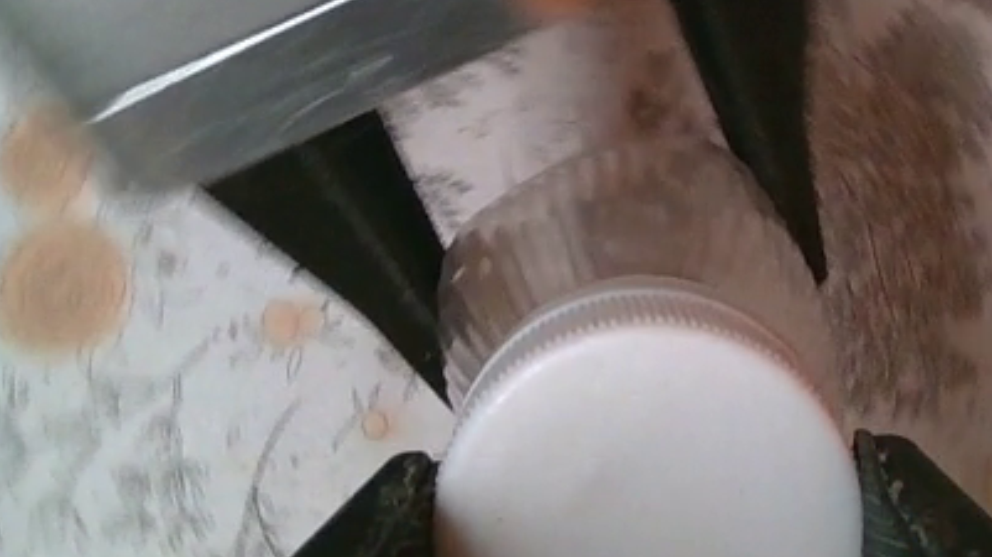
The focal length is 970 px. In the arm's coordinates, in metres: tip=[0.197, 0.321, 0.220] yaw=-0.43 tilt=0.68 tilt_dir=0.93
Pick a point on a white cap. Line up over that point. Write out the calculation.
White cap: pixel (646, 533)
Going straight down, the gripper lands at: (644, 492)
Gap right in the picture ≈ -0.002 m
Gap up in the picture ≈ -0.003 m
Picture right, in the arm's axes = (cos(yaw), sin(yaw)) = (cos(-0.43), sin(-0.43)) = (0.909, -0.417)
Picture up, in the arm's axes = (-sin(yaw), cos(yaw)) = (0.417, 0.909)
Move = gap right · picture right + gap up · picture up = -0.002 · (0.909, -0.417) + (-0.003) · (0.417, 0.909) = (-0.003, -0.002) m
Goal = tip + move = (0.197, 0.321) + (-0.003, -0.002) = (0.194, 0.319) m
Length of the move = √((-0.003)² + (-0.002)²) = 0.004 m
Lined up already (within 0.02 m)? 0.004 < 0.02, so yes
